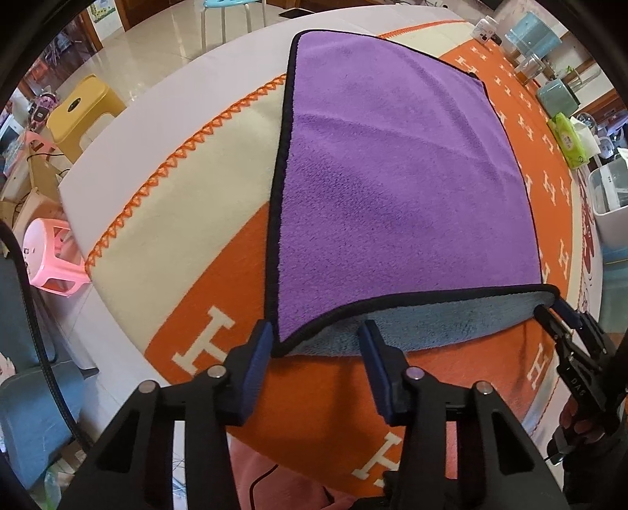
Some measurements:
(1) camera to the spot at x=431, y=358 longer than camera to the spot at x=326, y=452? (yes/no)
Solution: yes
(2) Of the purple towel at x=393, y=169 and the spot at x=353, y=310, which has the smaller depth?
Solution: spot at x=353, y=310
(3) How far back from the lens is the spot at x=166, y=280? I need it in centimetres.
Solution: 12.9
